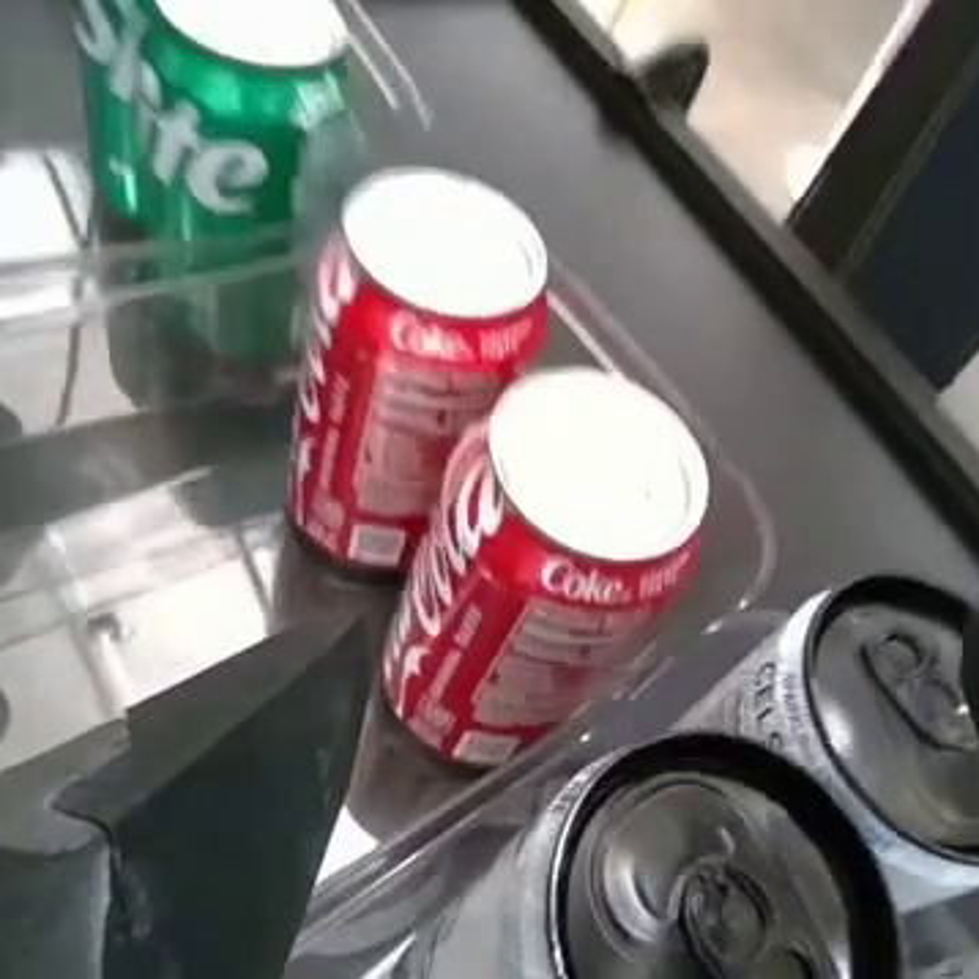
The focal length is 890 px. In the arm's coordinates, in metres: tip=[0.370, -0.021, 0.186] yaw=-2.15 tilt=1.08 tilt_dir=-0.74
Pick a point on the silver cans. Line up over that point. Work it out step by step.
Silver cans: pixel (895, 682)
Spot straight below the gripper: (581, 762)
Error right in the picture ≈ 0.059 m
Error up in the picture ≈ 0.022 m
Picture right, in the arm's axes = (cos(yaw), sin(yaw)) = (cos(-2.15), sin(-2.15)) = (-0.547, -0.837)
Picture up, in the arm's axes = (-sin(yaw), cos(yaw)) = (0.837, -0.547)
Move = error right × picture right + error up × picture up = 0.059 × (-0.547, -0.837) + 0.022 × (0.837, -0.547) = (-0.014, -0.061) m
New position = tip + move = (0.370, -0.021) + (-0.014, -0.061) = (0.356, -0.082) m
Length of the move = √((-0.014)² + (-0.061)²) = 0.063 m
Lined up before moving (within 0.02 m)? 0.063 ≥ 0.02, so no
